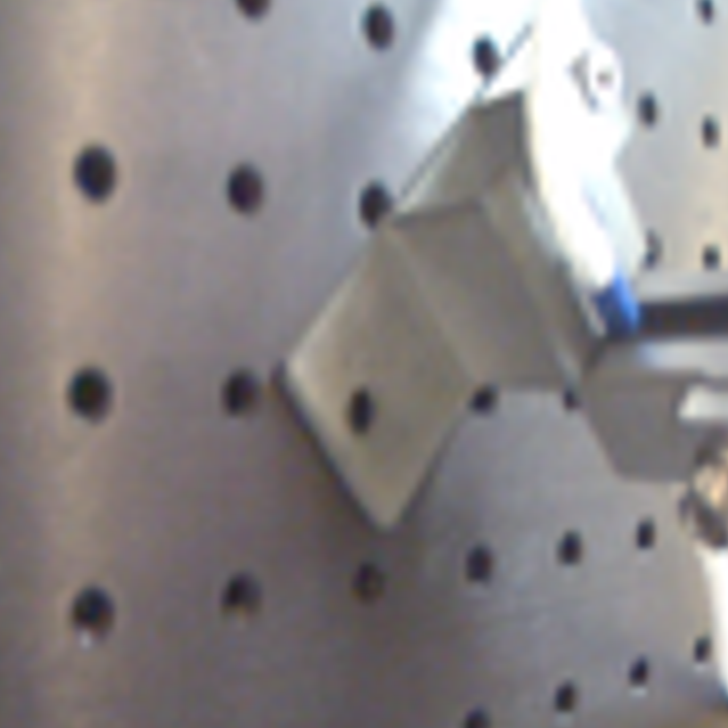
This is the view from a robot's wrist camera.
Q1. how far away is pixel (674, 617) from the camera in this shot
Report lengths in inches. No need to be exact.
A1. Somewhere near 7 inches.

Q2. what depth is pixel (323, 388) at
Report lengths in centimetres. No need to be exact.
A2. Somewhere near 14 centimetres.

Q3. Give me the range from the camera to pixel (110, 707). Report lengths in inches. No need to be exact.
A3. Maybe 5 inches.

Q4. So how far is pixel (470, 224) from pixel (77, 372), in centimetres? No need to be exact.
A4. approx 6 centimetres

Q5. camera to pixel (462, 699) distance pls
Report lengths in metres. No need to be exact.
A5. That's 0.16 metres.

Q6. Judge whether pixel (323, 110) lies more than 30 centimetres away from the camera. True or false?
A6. false

